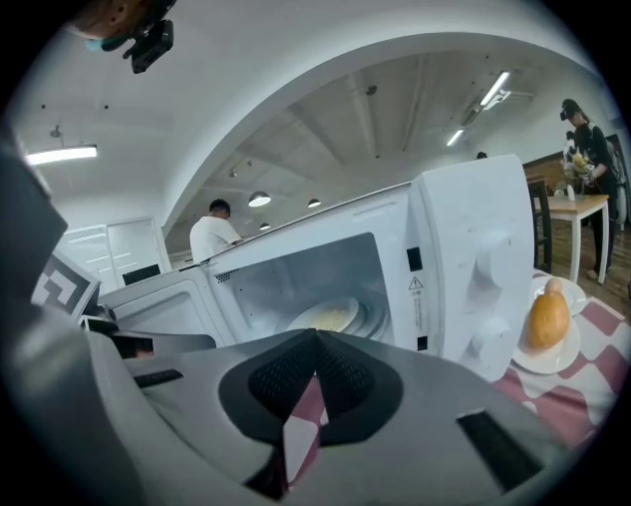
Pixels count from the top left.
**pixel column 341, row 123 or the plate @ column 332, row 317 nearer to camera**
plate @ column 332, row 317

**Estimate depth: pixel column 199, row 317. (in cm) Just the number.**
21.6

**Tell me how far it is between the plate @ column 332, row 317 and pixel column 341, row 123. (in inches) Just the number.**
135.2

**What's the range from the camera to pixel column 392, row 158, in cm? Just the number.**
365.9

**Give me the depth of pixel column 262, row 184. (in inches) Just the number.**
141.6

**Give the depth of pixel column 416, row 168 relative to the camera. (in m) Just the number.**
3.484

